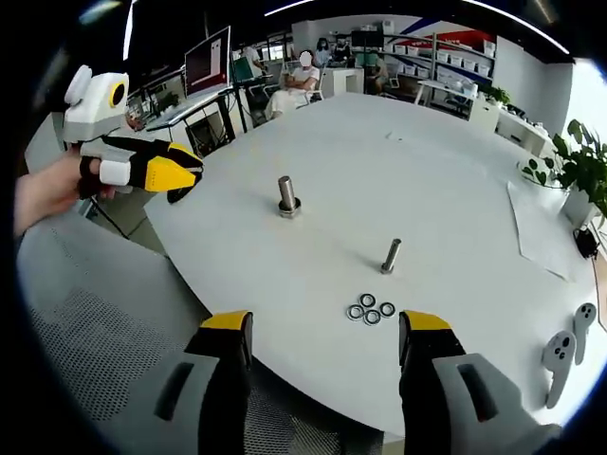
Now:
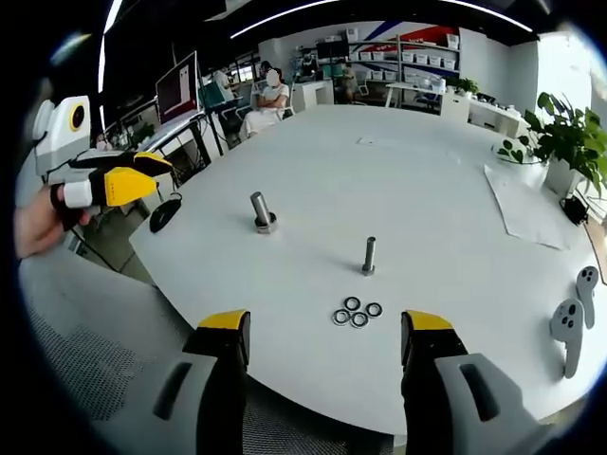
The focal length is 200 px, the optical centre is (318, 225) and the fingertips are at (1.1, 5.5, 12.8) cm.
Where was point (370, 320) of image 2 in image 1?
[382, 319]
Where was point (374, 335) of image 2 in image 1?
[384, 334]
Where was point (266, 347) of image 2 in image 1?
[276, 334]
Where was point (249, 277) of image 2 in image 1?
[267, 261]
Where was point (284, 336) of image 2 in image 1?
[296, 325]
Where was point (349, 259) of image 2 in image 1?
[368, 255]
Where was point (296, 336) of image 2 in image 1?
[308, 326]
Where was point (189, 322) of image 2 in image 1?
[199, 298]
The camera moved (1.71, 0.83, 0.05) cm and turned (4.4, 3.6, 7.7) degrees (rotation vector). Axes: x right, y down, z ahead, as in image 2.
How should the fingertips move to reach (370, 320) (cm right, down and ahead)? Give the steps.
In image 1: (382, 319)
Lens distortion: too large to triangulate
Depth by eye ≈ 19.6 cm
Right of the camera ≈ 5.7 cm
Down from the camera ≈ 10.4 cm
From the fingertips = (right, down, depth) - fingertips = (5.7, 10.4, 19.6) - (1.1, 5.5, 12.8) = (4.6, 4.9, 6.8) cm
Between the fingers? no
